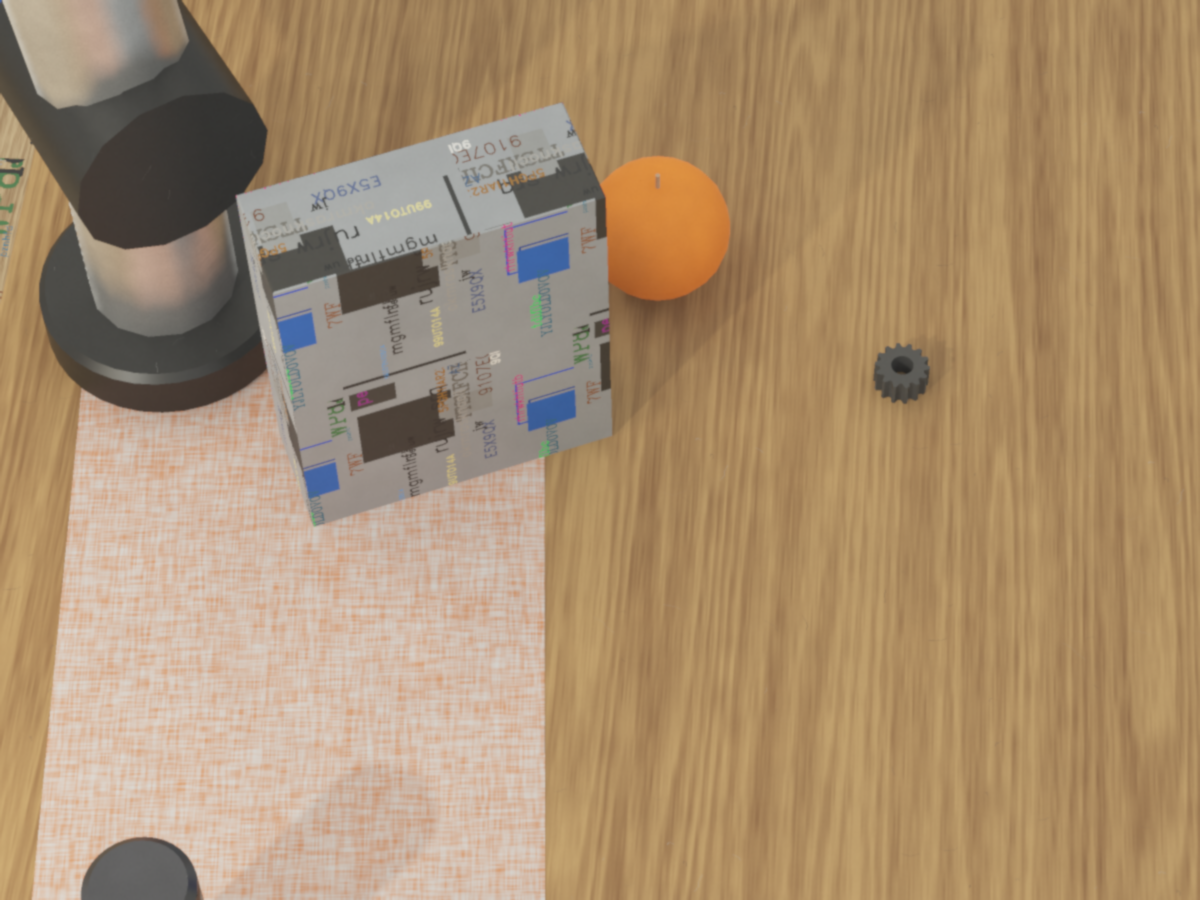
Q1. Distance of the spot at pixel 1177,802 from the lens (centimetres)? No need to be exact.
A1. 159

Q2. What's the distance to the gear located at 902,364 from the camera position (centimetres)? No need to be exact.
A2. 174

Q3. Give an estimate of the distance between the gear located at 902,364 and the box located at 434,311. Report lengths in centimetres. No need to be exact.
A3. 30

Q4. Distance, the spot at pixel 1072,78 to the spot at pixel 719,311 (centimetres)? No need to be exact.
A4. 27

